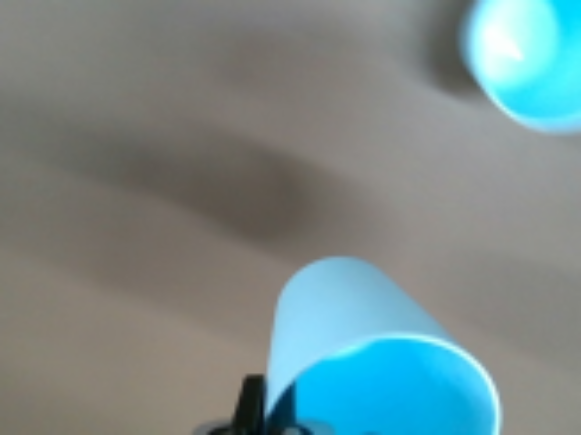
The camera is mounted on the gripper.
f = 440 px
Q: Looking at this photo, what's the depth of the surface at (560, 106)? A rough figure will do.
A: 8 inches from the camera.
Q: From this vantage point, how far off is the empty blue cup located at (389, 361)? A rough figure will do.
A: It's 8 inches away.
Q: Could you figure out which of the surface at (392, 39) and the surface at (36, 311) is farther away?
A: The surface at (36, 311) lies farther out.
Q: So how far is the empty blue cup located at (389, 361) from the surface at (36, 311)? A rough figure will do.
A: It comes to 13 inches.
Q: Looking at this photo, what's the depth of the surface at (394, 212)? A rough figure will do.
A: The surface at (394, 212) sits about 12 inches away.
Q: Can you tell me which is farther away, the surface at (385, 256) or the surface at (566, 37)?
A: The farther one is the surface at (385, 256).
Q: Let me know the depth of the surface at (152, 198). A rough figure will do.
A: Roughly 13 inches from the viewpoint.
